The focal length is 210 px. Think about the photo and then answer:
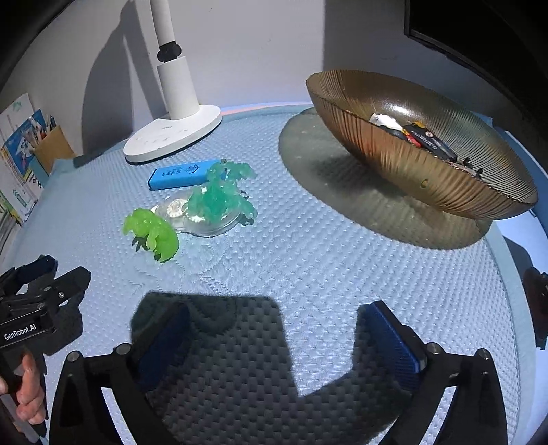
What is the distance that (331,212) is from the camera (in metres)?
0.149

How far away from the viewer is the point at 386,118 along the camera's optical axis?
0.190 m

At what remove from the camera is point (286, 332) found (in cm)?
10.5

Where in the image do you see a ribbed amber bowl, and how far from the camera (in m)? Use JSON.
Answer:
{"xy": [403, 164], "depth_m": 0.101}

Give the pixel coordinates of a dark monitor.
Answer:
[479,31]

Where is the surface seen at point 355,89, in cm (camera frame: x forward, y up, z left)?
(21.3, 20.2, -10.5)

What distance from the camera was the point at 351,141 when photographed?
124 mm

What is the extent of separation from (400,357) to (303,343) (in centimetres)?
5.1

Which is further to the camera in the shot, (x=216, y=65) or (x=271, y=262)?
(x=216, y=65)

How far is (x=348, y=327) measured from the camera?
0.340ft

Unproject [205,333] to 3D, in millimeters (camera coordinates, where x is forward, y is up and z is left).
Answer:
(106, -52, 40)

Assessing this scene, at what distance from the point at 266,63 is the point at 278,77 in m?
0.032

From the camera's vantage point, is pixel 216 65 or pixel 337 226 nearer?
pixel 337 226

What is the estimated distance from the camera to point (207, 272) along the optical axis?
127mm

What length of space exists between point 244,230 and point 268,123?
0.167 metres

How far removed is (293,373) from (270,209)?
11.0cm

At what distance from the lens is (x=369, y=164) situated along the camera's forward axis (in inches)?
5.22

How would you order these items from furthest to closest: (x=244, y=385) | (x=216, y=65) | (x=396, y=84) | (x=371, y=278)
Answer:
(x=216, y=65), (x=396, y=84), (x=371, y=278), (x=244, y=385)

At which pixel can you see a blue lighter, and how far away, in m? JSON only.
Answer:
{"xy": [180, 174], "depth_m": 0.171}

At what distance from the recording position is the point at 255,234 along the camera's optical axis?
142 mm
